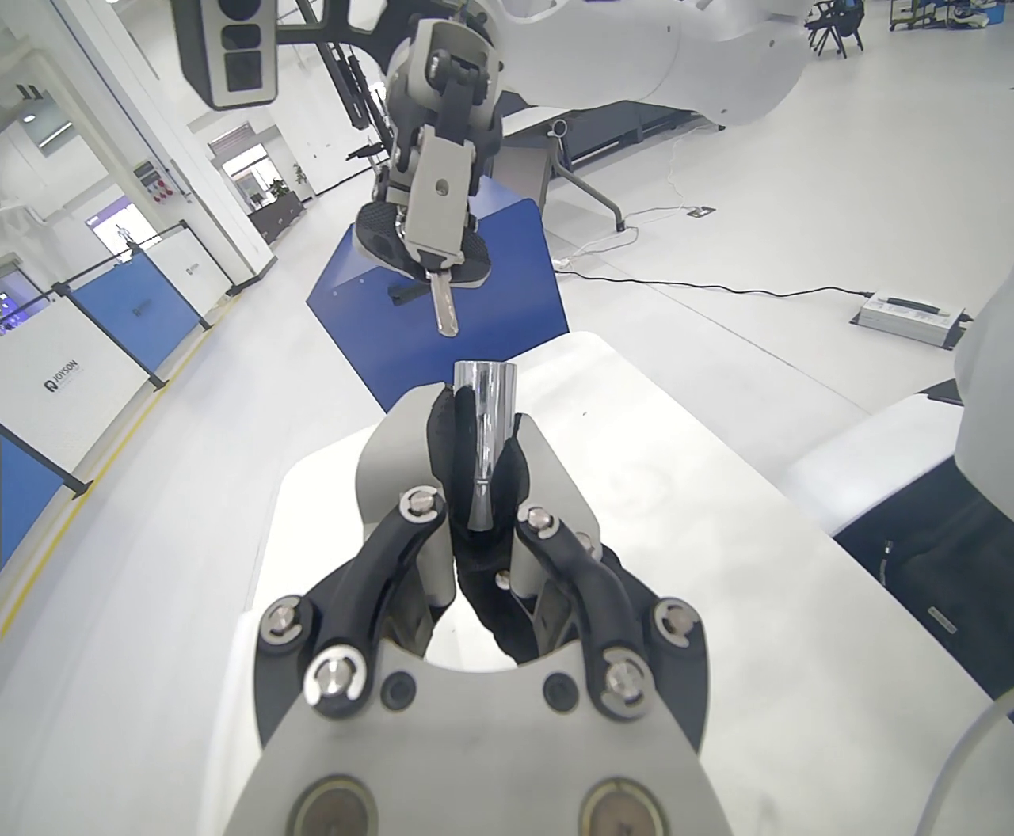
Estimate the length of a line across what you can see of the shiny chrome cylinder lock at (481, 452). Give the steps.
Actual span ≈ 5.2 cm
Edges: (479, 531), (485, 361)
Apparent span = √((485 - 479)² + (531 - 361)²) = 170 px
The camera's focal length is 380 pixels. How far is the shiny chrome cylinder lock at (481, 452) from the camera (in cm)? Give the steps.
Distance from the camera = focal length · actual span / apparent span = 380 · 5.2 / 170 = 11.6 cm
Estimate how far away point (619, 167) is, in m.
3.340
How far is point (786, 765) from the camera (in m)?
0.212
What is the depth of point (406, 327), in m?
0.665
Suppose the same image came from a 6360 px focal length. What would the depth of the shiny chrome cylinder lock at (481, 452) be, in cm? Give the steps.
Distance from the camera = focal length · actual span / apparent span = 6360 · 5.2 / 170 = 194.5 cm
